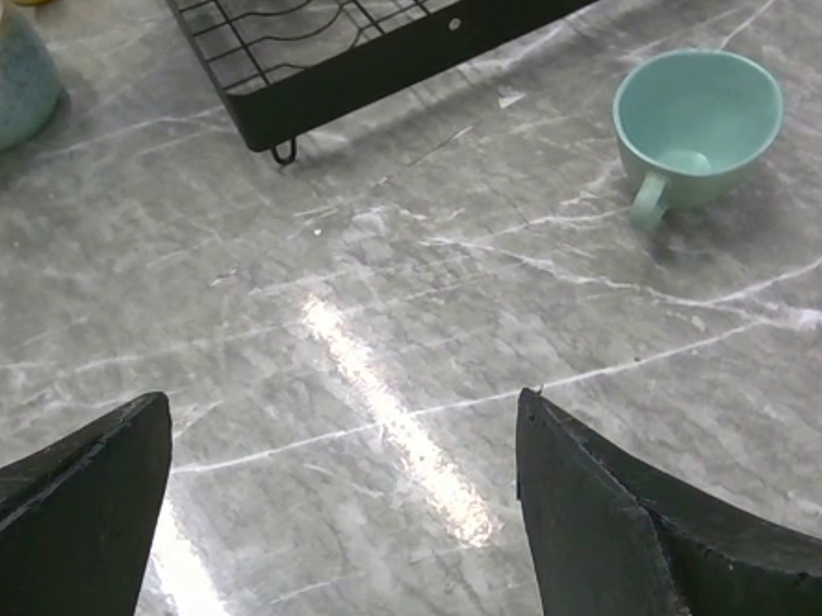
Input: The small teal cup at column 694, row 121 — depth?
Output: 43.2 cm
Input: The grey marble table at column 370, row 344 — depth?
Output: 42.0 cm
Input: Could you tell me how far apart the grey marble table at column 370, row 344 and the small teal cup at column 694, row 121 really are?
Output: 23.5 cm
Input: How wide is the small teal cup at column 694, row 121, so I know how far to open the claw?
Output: 8.7 cm
